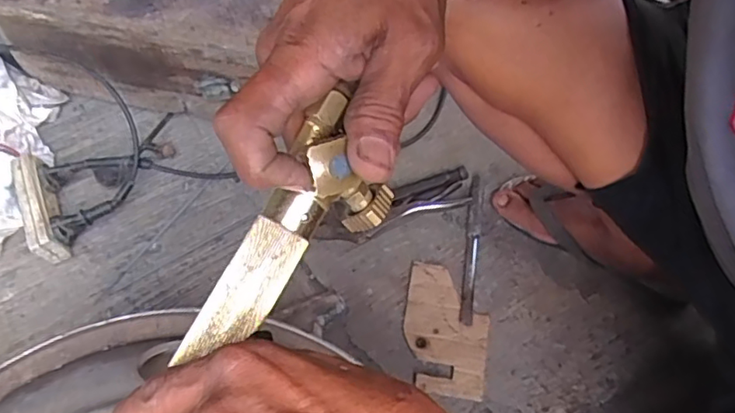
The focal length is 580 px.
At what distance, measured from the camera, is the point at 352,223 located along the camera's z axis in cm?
28.9

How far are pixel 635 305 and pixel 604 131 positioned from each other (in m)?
0.31

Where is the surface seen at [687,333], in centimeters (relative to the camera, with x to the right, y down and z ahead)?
(36.2, 14.4, 65.5)

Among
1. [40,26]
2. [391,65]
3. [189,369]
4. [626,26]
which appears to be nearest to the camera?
[189,369]

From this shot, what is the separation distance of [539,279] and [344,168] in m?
0.50

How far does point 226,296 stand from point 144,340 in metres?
0.23

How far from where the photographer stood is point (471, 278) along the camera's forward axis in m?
0.68

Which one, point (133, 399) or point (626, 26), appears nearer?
point (133, 399)

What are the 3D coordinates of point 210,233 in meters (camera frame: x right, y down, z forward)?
(-0.190, 0.032, 0.701)

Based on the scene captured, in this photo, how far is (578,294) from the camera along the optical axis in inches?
26.50

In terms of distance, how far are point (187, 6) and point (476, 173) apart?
0.41 m

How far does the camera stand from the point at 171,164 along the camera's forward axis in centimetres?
75.4

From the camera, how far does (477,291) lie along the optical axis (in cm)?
66.9

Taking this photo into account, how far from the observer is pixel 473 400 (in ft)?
1.95

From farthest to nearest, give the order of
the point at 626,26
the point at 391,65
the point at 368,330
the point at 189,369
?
1. the point at 368,330
2. the point at 626,26
3. the point at 391,65
4. the point at 189,369

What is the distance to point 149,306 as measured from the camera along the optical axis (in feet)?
2.12

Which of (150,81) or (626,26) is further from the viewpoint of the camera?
(150,81)

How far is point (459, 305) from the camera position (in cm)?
65.3

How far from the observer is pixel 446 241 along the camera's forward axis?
0.70 m

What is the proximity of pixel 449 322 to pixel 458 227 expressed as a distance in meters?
0.13

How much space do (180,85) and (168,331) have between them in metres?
0.39

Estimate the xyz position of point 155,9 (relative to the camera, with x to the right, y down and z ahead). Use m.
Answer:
(-0.249, -0.232, 0.683)

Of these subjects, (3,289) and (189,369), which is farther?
(3,289)
